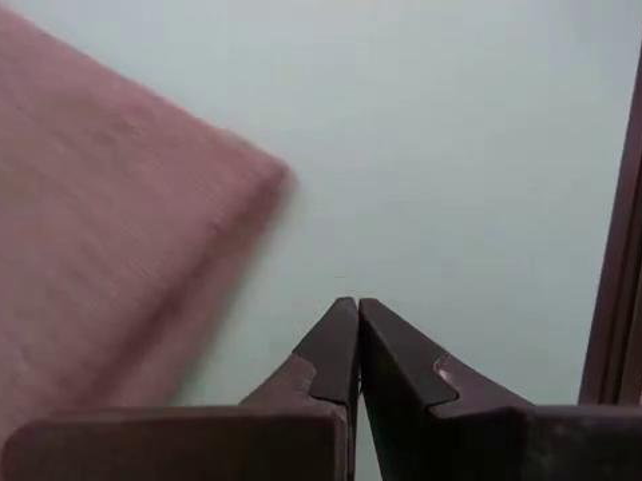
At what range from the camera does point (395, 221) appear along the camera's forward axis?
155 mm

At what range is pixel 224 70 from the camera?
159mm

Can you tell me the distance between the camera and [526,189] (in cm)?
16.6

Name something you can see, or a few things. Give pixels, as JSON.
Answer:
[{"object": "towel", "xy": [19, 241]}]

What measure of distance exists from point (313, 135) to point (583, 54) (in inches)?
4.96

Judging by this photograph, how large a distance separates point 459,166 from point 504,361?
7.2 centimetres

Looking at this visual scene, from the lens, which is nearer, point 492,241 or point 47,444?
point 47,444

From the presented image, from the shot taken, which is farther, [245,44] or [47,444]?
[245,44]

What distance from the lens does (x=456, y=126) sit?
16.8 cm

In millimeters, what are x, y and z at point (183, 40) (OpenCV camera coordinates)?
(-51, -74, 160)

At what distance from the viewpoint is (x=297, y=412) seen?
0.035 metres

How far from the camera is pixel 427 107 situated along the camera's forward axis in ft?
0.553

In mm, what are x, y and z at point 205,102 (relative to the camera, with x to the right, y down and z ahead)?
(-42, -50, 155)

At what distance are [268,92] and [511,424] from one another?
0.145 m

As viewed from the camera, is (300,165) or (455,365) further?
(300,165)

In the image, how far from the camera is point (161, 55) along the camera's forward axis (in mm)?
157

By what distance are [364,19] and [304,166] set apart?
2.73 inches

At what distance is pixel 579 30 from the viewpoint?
189 mm
